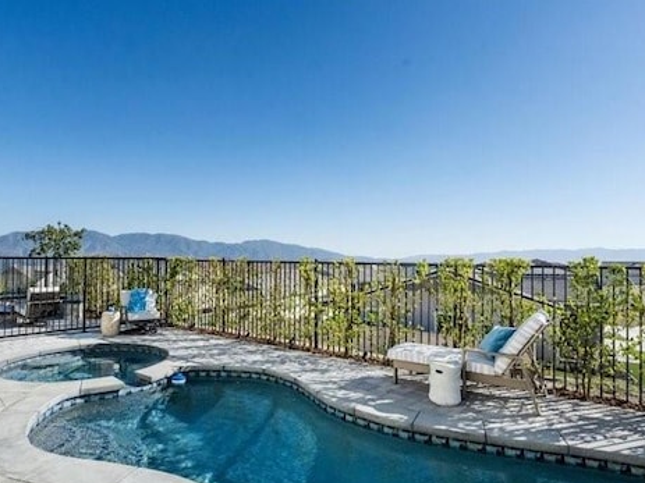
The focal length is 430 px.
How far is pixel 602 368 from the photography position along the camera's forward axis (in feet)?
16.8

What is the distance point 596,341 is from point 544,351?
662 mm

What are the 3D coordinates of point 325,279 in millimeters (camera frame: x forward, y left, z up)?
(7427, -37, -670)

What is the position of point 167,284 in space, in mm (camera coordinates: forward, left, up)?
(9742, 3547, -1019)

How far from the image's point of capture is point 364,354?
6891mm

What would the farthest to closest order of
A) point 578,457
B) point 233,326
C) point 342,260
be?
point 233,326
point 342,260
point 578,457

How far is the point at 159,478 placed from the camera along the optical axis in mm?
3029

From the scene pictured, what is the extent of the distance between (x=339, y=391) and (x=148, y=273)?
6.40 meters

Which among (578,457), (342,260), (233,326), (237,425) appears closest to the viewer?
(578,457)

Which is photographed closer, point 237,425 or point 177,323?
point 237,425

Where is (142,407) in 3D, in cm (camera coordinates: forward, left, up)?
(518, 222, -206)

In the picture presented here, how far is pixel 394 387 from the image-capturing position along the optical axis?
17.8ft

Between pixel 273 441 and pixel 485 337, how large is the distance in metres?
2.76

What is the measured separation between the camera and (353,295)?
278 inches

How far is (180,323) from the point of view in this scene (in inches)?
379

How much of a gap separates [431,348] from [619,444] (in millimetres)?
2059

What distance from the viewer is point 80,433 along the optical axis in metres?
4.35

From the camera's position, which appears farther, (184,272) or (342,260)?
(184,272)

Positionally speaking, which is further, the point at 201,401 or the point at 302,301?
the point at 302,301

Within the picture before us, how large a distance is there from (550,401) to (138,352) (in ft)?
21.5

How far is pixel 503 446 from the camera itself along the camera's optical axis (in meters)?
3.98

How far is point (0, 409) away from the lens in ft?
14.2

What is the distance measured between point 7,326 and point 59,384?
19.6ft
